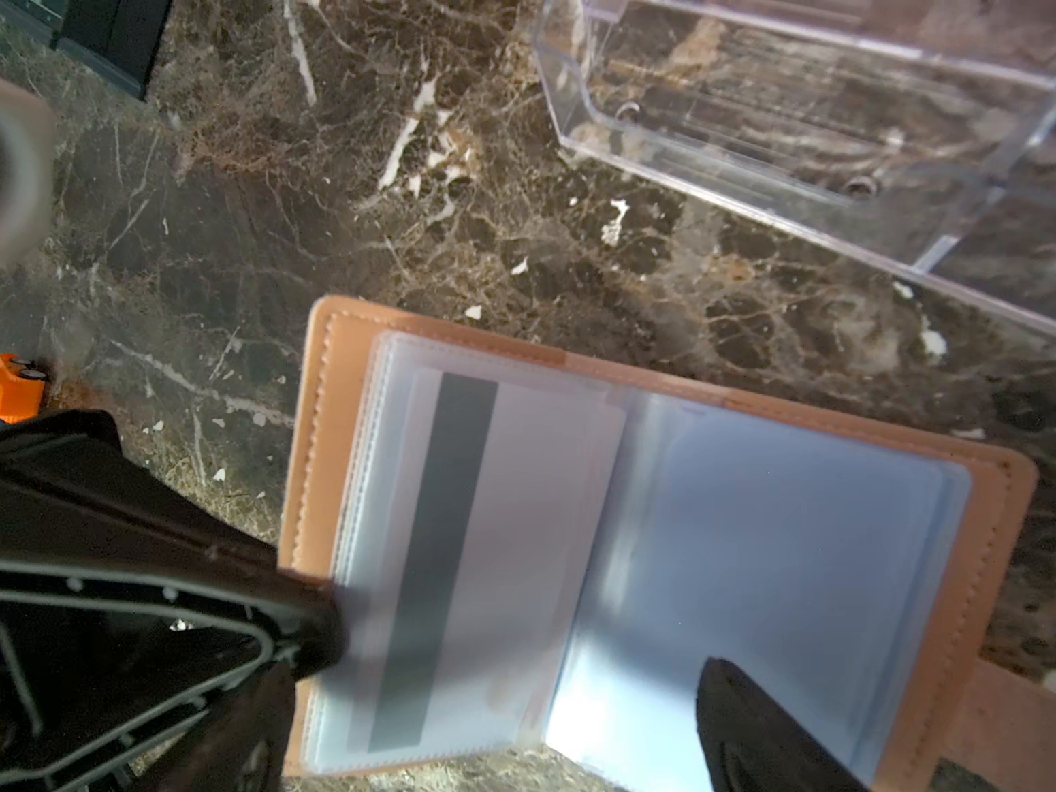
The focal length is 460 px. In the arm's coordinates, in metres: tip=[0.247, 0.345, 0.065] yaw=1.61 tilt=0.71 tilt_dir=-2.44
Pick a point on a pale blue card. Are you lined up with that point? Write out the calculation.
Pale blue card: pixel (762, 551)
Going straight down, the gripper lands at: (540, 634)
Offset right in the picture ~ 0.052 m
Offset up in the picture ~ 0.023 m
Picture right, in the arm's axes = (cos(yaw), sin(yaw)) = (cos(1.61), sin(1.61)) = (-0.039, 0.999)
Picture up, in the arm's axes = (-sin(yaw), cos(yaw)) = (-0.999, -0.039)
Move = offset right * picture right + offset up * picture up = 0.052 * (-0.039, 0.999) + 0.023 * (-0.999, -0.039) = (-0.025, 0.051) m
Goal = tip + move = (0.247, 0.345) + (-0.025, 0.051) = (0.222, 0.396) m
Length of the move = sqrt((-0.025)**2 + 0.051**2) = 0.057 m
Lined up (within 0.02 m)? 0.057 >= 0.02, so no
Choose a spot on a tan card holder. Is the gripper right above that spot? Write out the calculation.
Tan card holder: pixel (988, 539)
Going straight down, the gripper lands at: (540, 634)
Offset right in the picture ~ 0.093 m
Offset up in the picture ~ 0.027 m
Picture right, in the arm's axes = (cos(yaw), sin(yaw)) = (cos(1.61), sin(1.61)) = (-0.039, 0.999)
Picture up, in the arm's axes = (-sin(yaw), cos(yaw)) = (-0.999, -0.039)
Move = offset right * picture right + offset up * picture up = 0.093 * (-0.039, 0.999) + 0.027 * (-0.999, -0.039) = (-0.031, 0.092) m
Goal = tip + move = (0.247, 0.345) + (-0.031, 0.092) = (0.216, 0.437) m
Length of the move = sqrt((-0.031)**2 + 0.092**2) = 0.097 m
Lined up (within 0.02 m)? 0.097 >= 0.02, so no
